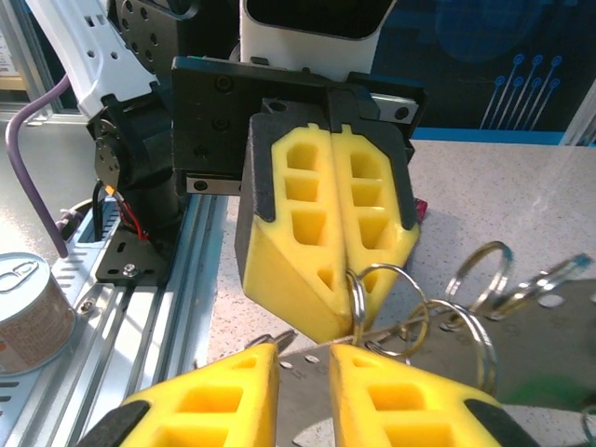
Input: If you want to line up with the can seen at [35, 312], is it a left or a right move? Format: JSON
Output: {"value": "left"}
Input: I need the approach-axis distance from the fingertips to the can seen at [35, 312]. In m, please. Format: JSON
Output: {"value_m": 0.141}
